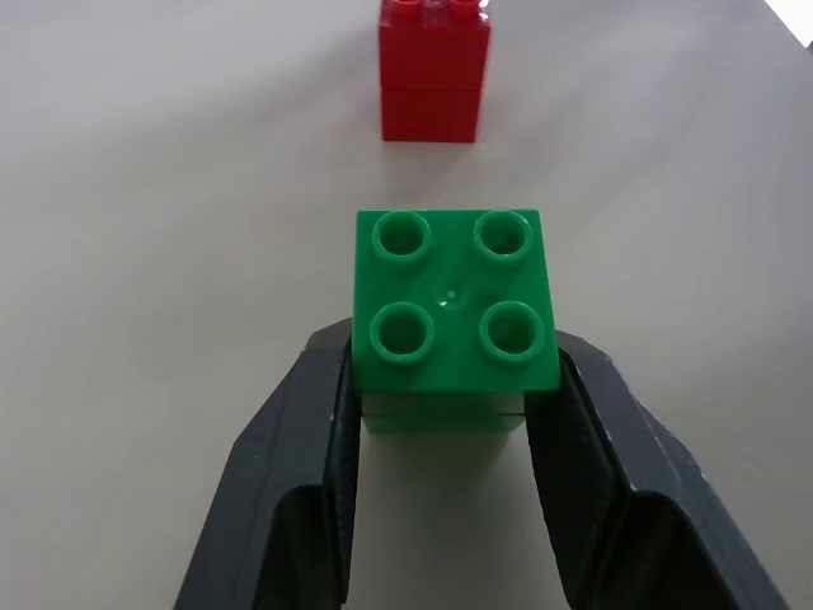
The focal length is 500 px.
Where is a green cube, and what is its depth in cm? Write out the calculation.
Pixel: (452, 311)
Opposite edges: (355, 301), (550, 301)
Size in the image = 550 - 355 = 195 px
Actual size: about 3.1 cm
Depth = focal length * actual size / size in the image = 500 * 3.1 / 195 = 7.9 cm
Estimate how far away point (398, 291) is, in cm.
8.2
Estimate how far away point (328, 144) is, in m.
0.173
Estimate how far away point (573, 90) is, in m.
0.183
